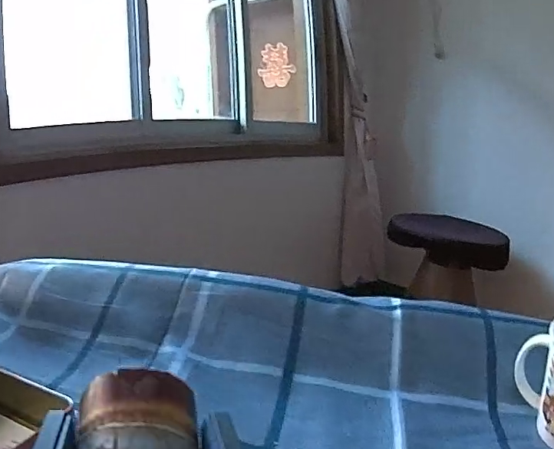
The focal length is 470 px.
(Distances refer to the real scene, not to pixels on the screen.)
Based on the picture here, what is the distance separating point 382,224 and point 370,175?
29.8cm

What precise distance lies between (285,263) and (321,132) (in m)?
0.730

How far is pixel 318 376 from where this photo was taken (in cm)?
42.6

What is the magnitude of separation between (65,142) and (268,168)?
37.72 inches

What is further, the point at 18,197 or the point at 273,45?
the point at 273,45

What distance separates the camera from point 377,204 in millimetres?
2604

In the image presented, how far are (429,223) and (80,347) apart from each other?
2063 mm

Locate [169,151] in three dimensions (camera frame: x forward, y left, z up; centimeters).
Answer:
(163.8, 37.0, 26.5)

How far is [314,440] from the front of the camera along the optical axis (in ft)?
1.125

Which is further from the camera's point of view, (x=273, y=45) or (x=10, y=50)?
(x=273, y=45)

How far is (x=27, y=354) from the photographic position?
42.1 centimetres

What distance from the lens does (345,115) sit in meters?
2.543

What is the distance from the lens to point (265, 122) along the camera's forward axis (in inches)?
84.55

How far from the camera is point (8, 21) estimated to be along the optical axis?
1.173 metres

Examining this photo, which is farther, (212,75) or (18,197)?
(212,75)

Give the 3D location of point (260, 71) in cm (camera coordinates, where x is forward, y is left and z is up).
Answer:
(217.7, 4.4, 73.0)

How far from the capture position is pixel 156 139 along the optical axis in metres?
1.655

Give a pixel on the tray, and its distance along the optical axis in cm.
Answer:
(26, 388), 30.1 cm
